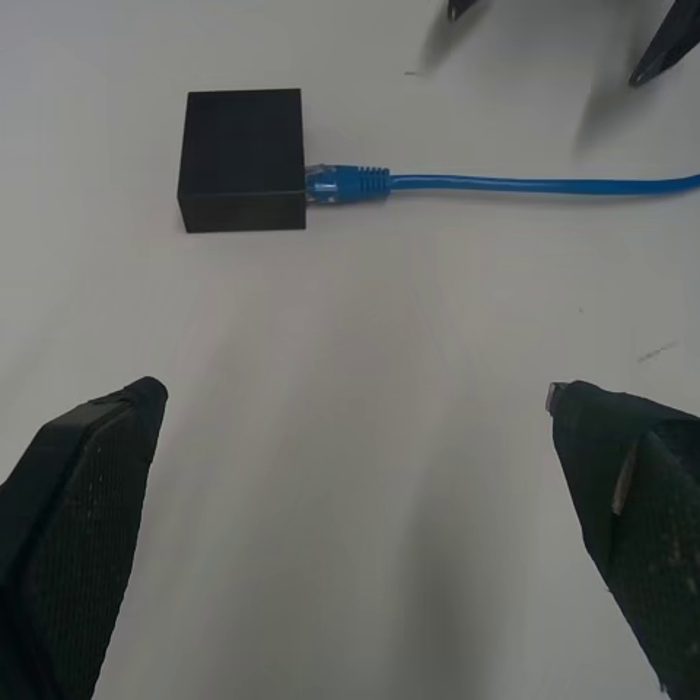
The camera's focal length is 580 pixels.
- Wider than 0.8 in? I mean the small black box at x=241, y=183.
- Yep.
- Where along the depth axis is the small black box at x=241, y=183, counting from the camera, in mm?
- 195 mm.
